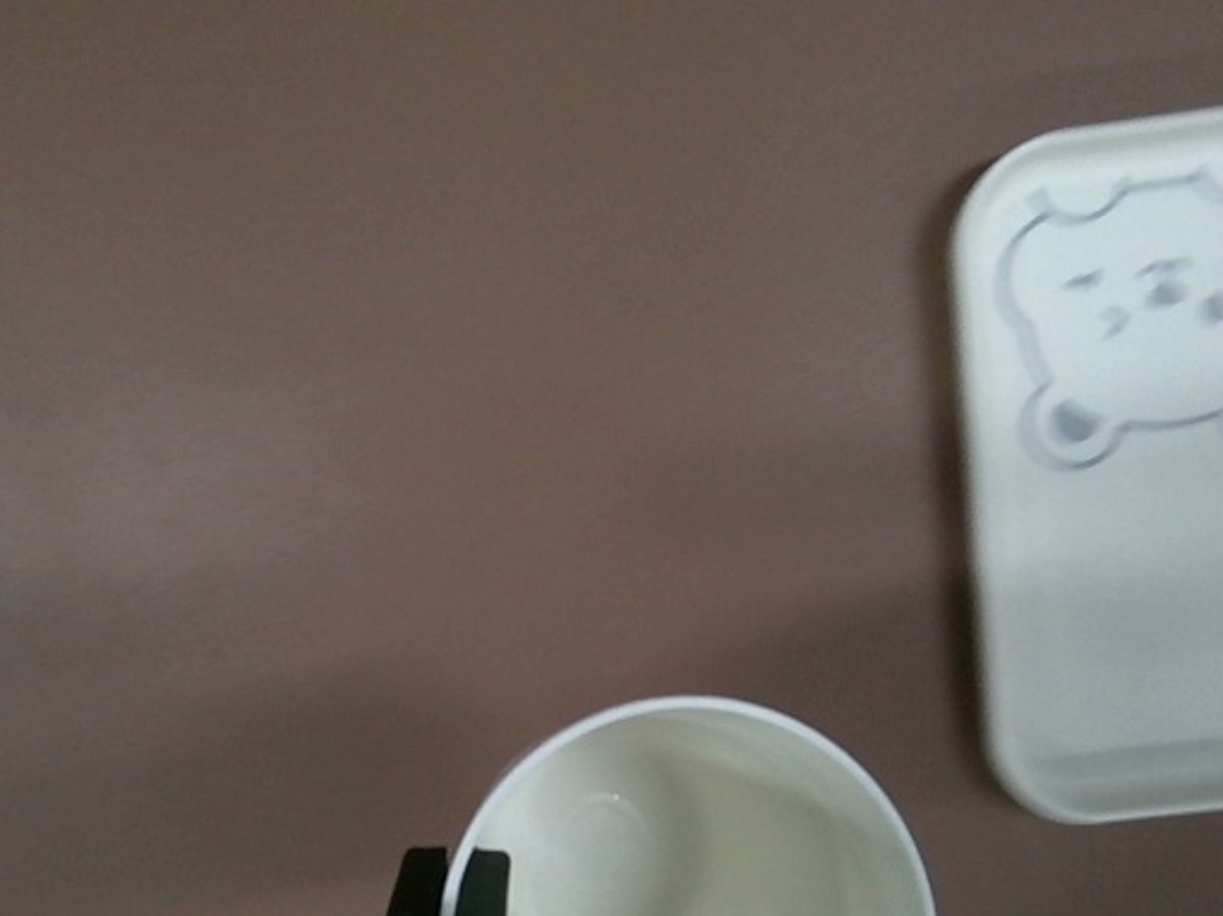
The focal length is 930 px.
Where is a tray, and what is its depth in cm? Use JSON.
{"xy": [1113, 240], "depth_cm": 29.5}
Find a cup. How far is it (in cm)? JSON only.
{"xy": [691, 838], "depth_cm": 20.8}
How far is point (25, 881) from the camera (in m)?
0.34
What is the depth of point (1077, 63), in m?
0.29
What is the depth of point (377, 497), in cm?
31.7
